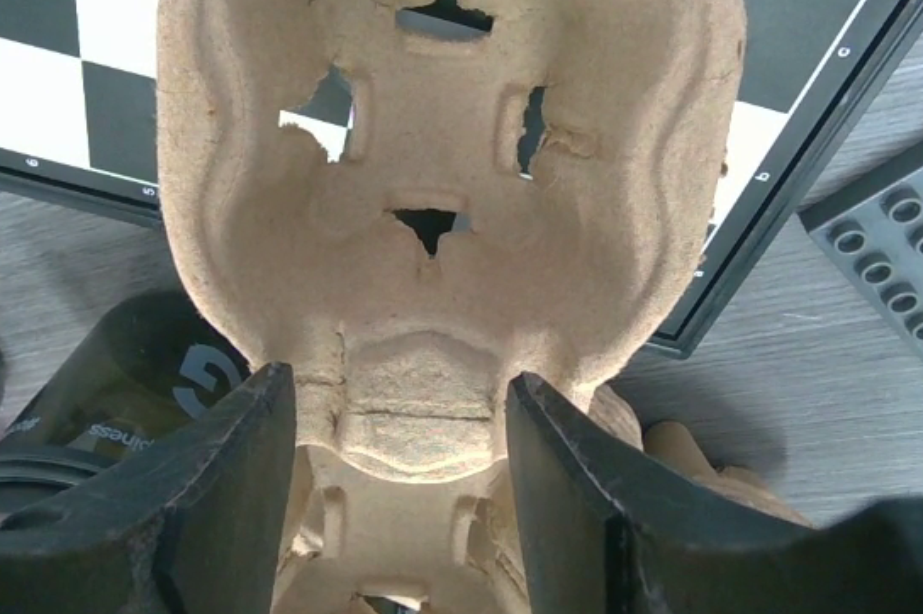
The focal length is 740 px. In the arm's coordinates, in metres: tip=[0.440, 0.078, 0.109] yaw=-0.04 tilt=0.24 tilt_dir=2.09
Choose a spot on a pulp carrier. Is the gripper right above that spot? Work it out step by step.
Pulp carrier: pixel (448, 126)
Where the gripper would land: (398, 377)
Error right in the image ≈ 0.006 m
Error up in the image ≈ 0.036 m
Image right, in the arm's axes = (cos(yaw), sin(yaw)) = (cos(-0.04), sin(-0.04)) = (0.999, -0.040)
Image up, in the arm's axes = (-sin(yaw), cos(yaw)) = (0.040, 0.999)
Move = error right × image right + error up × image up = 0.006 × (0.999, -0.040) + 0.036 × (0.040, 0.999) = (0.007, 0.036) m
New position = tip + move = (0.440, 0.078) + (0.007, 0.036) = (0.447, 0.114) m
Length of the move = √(0.007² + 0.036²) = 0.037 m
Lined up (within 0.02 m)? 0.037 ≥ 0.02, so no
